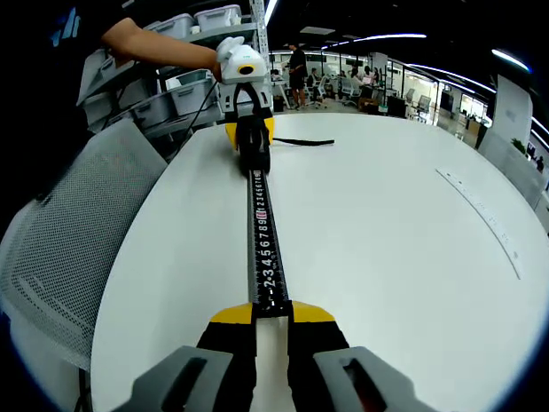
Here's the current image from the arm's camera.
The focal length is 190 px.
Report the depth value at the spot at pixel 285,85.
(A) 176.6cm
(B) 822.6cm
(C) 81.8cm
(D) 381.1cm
(D)
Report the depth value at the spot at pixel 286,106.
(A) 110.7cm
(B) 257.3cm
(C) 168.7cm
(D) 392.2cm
(D)
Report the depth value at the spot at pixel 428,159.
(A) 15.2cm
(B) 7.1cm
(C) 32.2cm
(C)
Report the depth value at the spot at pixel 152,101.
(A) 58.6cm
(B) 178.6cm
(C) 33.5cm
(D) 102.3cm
(D)
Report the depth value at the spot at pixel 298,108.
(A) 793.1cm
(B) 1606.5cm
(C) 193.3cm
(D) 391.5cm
(D)
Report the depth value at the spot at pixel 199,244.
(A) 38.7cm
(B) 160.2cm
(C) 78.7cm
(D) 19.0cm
(D)
